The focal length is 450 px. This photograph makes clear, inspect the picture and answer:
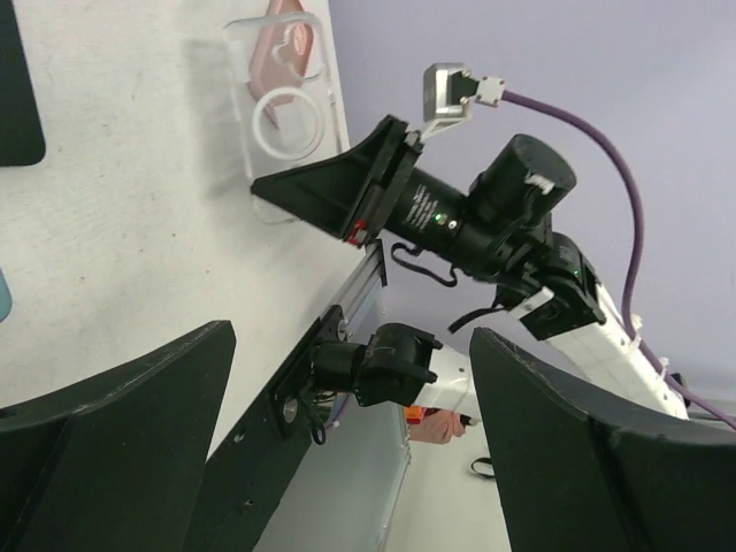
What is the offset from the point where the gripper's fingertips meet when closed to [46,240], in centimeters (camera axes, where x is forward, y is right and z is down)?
(10.4, -17.6, -4.0)

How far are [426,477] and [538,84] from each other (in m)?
2.532

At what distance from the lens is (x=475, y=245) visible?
1.156ft

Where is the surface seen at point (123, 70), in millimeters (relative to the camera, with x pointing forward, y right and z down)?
(299, -162, -141)

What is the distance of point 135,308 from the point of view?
1.027 feet

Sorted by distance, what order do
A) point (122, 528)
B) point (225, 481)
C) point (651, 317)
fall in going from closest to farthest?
point (122, 528), point (225, 481), point (651, 317)

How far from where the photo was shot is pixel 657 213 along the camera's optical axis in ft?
2.131

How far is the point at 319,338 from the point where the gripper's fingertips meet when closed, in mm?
434

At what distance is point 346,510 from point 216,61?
632 millimetres

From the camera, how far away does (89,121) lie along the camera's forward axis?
27.7cm

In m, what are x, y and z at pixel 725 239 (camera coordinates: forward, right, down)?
(0.641, 0.516, -0.060)

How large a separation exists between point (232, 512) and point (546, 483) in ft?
1.335

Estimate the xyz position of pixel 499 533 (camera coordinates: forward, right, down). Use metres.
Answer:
(2.350, 0.704, 1.320)

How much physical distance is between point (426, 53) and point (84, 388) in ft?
2.159

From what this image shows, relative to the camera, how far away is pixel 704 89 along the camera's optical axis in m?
0.565

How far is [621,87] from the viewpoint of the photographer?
1.927 feet

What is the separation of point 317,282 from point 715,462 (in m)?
0.552

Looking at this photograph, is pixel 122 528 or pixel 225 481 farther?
pixel 225 481

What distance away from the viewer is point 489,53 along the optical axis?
0.611 m

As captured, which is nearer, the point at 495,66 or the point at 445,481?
the point at 495,66

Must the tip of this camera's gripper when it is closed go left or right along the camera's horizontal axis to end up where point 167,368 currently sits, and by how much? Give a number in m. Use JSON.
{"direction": "left", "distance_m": 0.040}

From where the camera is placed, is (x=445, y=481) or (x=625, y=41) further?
(x=445, y=481)

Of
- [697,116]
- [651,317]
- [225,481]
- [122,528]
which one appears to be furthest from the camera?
[651,317]

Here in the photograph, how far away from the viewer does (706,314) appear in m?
0.699

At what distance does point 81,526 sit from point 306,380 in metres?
0.471

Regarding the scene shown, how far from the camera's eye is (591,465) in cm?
7.0

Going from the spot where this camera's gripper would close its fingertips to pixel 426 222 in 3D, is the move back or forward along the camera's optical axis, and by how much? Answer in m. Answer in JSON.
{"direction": "forward", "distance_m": 0.198}
